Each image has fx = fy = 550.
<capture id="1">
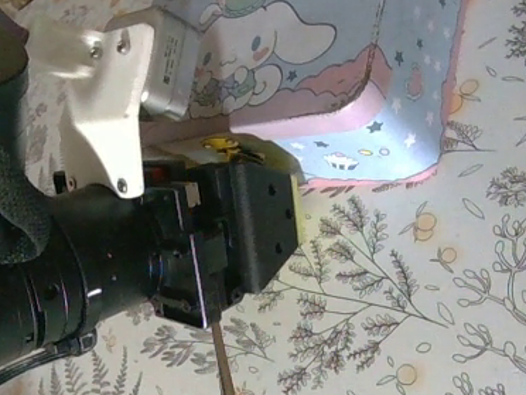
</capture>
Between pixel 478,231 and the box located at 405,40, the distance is 8.6 cm.
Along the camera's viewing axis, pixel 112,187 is 22.8 cm out.
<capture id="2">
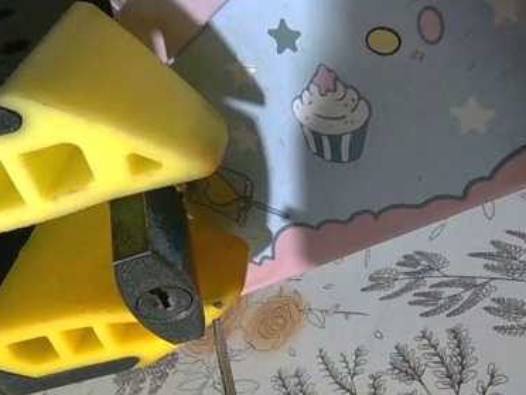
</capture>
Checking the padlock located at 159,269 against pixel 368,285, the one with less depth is the padlock located at 159,269.
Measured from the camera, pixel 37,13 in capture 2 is 10.0 cm away.
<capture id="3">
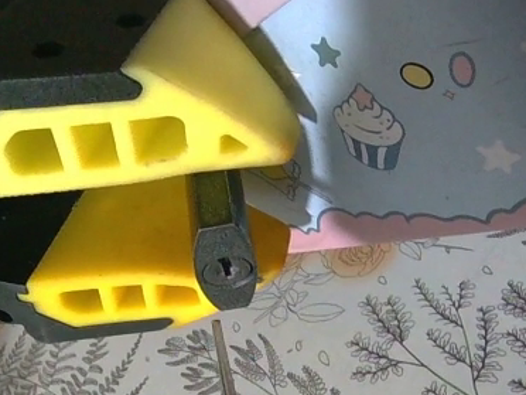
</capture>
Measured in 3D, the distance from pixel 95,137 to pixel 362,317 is 13.2 cm.
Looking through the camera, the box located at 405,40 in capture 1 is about 23.2 cm away.
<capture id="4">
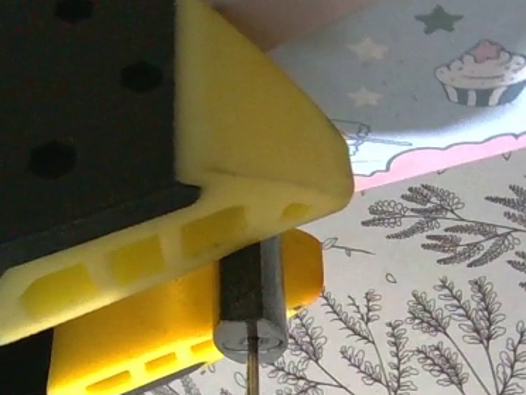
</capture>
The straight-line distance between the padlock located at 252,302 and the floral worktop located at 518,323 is 11.2 cm.
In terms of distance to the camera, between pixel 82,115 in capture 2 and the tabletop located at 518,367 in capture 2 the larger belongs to the tabletop located at 518,367 in capture 2.
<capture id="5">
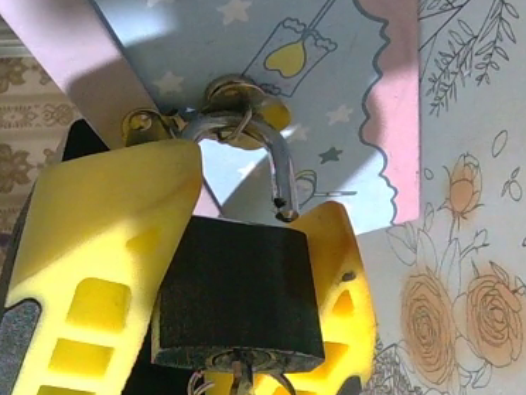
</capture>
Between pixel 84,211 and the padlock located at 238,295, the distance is 3.1 cm.
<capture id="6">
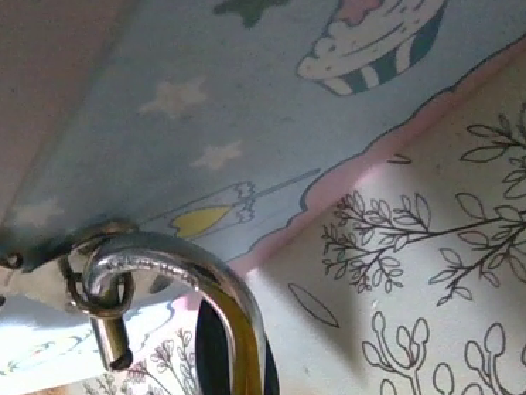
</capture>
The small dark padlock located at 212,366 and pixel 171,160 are 3.7 cm apart.
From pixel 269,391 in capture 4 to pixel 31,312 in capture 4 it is 13.2 cm.
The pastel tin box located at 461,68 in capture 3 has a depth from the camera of 9.8 cm.
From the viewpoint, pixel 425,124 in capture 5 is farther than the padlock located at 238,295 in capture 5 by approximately 9.1 cm.
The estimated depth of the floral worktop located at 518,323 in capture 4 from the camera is 16.9 cm.
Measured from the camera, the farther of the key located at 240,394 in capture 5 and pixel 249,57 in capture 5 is pixel 249,57 in capture 5.
